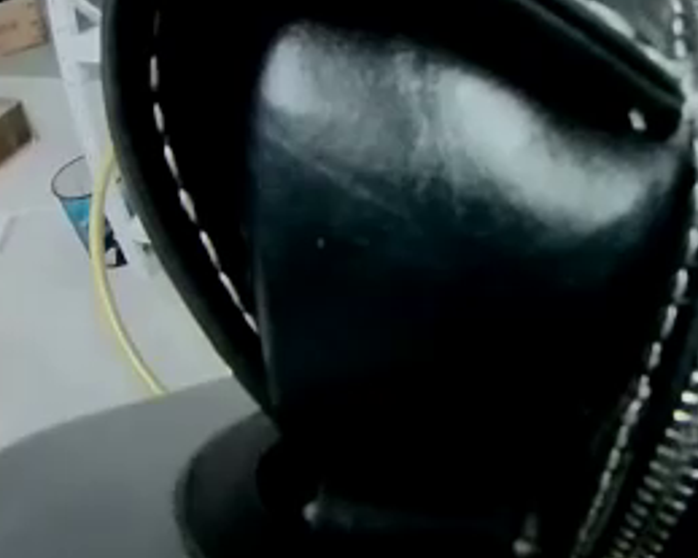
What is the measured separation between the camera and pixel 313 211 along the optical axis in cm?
7.1

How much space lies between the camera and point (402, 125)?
0.061m

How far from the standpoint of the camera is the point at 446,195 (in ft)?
0.203

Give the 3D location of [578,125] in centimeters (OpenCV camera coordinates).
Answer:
(3.4, -2.3, 5.3)

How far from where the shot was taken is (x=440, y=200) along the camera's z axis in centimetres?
6.3

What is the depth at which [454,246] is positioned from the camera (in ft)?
0.212

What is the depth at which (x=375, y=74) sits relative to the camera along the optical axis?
0.198 ft

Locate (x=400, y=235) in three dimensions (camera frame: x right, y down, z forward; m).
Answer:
(0.008, -0.007, 0.067)

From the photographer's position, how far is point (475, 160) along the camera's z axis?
0.058 meters

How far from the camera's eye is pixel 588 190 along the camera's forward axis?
0.053 meters

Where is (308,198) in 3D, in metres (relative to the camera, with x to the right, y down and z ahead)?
(-0.007, -0.013, 0.070)

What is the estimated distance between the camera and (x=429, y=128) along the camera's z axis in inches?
2.33
